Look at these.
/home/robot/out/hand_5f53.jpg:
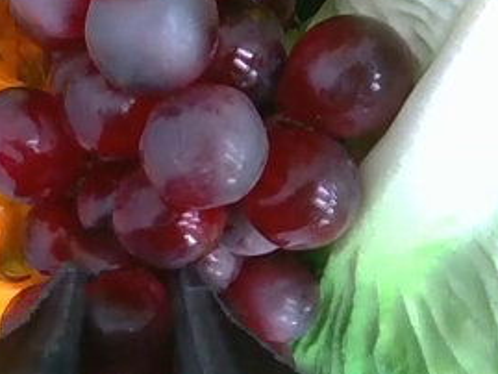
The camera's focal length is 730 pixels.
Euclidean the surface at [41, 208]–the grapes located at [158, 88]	4 cm
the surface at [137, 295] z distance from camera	12 cm
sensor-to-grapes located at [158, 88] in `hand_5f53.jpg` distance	11 cm
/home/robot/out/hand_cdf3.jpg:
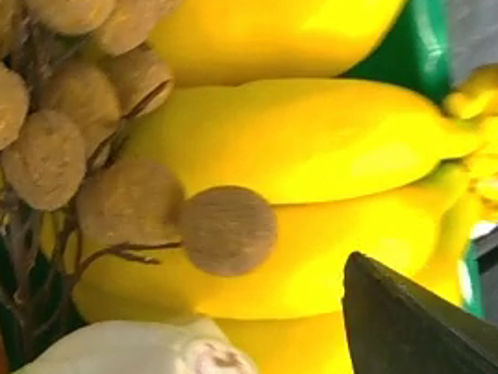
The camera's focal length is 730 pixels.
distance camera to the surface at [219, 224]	18 cm
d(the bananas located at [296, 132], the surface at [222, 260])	5 cm
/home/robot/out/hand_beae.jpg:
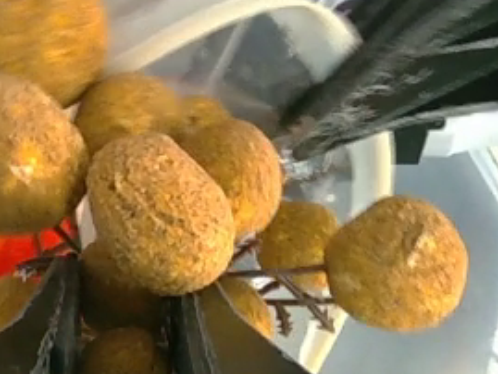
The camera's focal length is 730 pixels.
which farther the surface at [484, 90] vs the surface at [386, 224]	the surface at [484, 90]
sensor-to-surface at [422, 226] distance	15 cm
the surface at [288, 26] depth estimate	16 cm
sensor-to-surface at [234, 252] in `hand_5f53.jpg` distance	13 cm
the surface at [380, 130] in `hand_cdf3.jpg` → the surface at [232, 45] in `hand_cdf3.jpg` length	5 cm
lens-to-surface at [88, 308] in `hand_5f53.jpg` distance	12 cm
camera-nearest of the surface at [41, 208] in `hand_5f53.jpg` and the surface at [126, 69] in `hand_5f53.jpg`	the surface at [126, 69] in `hand_5f53.jpg`
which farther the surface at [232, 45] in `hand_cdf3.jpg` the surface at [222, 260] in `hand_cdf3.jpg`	the surface at [232, 45] in `hand_cdf3.jpg`
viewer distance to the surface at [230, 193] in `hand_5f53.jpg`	11 cm
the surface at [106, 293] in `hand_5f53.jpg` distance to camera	12 cm
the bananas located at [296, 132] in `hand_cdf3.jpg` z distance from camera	21 cm
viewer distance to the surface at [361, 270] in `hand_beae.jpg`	15 cm
